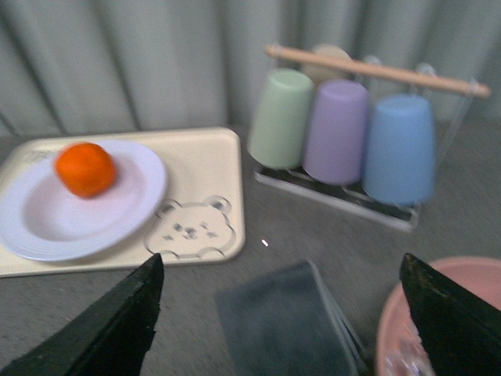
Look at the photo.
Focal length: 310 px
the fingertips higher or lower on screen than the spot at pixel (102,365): Higher.
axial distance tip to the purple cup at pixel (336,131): 26.4 centimetres.
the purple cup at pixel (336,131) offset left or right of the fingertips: 8.8 centimetres right.
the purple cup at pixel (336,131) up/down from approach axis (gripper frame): 4.8 centimetres down.
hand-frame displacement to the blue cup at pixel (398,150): 14.8 centimetres right, 5.6 centimetres down and 23.1 centimetres forward.
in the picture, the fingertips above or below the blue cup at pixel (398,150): Below.
